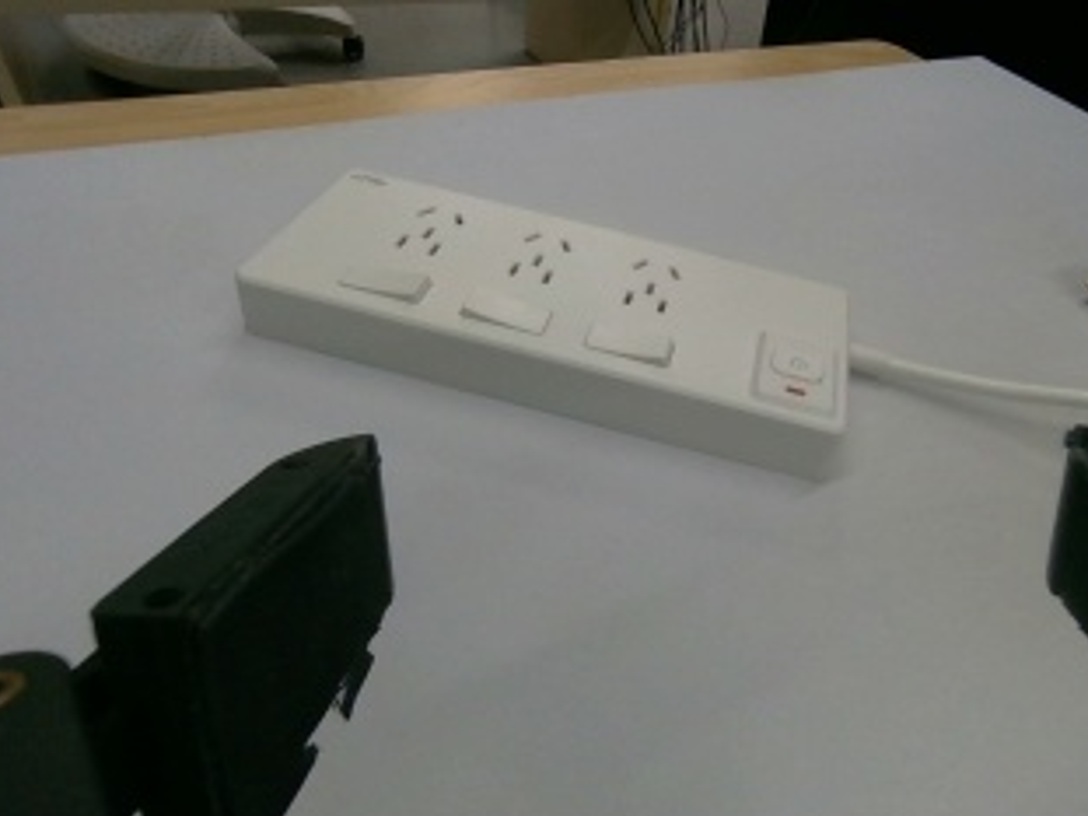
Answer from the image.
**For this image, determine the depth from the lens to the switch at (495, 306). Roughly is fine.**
0.26m

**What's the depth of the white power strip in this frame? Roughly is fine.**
0.27m

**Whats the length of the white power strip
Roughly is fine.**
0.21m

